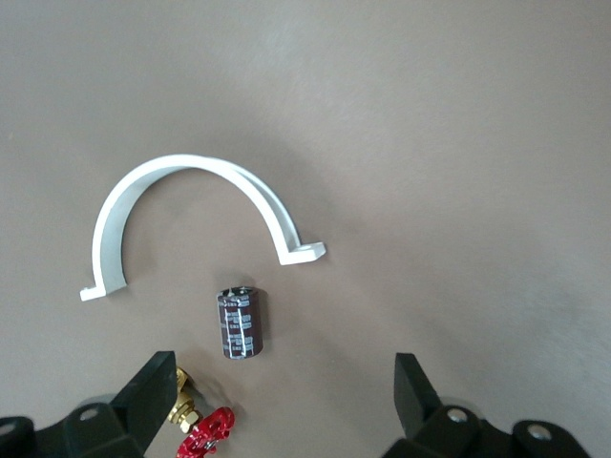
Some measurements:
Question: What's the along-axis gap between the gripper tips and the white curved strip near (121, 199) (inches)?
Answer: Around 4.9 in to go.

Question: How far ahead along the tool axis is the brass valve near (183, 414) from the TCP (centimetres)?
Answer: 11.7 cm in the pointing direction.

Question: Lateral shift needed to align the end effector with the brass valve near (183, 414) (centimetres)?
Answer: Close to 8.8 cm left.

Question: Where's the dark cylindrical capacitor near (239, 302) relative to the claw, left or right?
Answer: The dark cylindrical capacitor near (239, 302)? left.

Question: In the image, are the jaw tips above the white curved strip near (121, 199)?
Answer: No.

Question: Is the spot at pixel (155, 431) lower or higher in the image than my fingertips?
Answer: In the image, the spot at pixel (155, 431) appears lower than the fingertips.

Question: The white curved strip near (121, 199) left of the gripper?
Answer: yes

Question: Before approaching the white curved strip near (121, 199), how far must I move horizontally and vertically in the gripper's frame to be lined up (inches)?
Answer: It's 5.2 in left and 3.0 in up in the gripper's frame.

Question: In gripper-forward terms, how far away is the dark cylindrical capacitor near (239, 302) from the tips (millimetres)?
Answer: That'd be 97 mm.

